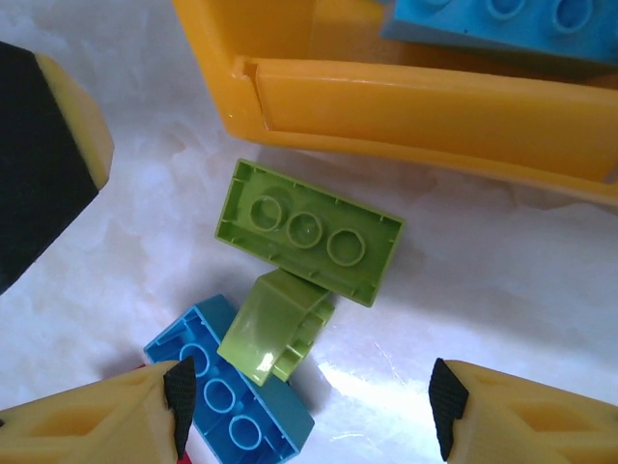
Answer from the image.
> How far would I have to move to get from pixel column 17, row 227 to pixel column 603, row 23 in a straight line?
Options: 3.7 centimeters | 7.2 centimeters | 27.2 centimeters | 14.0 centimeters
14.0 centimeters
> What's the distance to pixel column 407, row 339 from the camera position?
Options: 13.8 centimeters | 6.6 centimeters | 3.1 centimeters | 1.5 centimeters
13.8 centimeters
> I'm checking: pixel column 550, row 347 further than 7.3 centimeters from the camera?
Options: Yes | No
Yes
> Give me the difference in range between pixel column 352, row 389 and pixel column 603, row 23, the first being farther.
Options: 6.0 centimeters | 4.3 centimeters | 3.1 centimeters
6.0 centimeters
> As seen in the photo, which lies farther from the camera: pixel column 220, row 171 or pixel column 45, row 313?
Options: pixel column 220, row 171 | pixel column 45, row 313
pixel column 45, row 313
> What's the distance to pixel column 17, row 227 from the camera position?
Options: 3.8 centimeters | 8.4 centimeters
8.4 centimeters
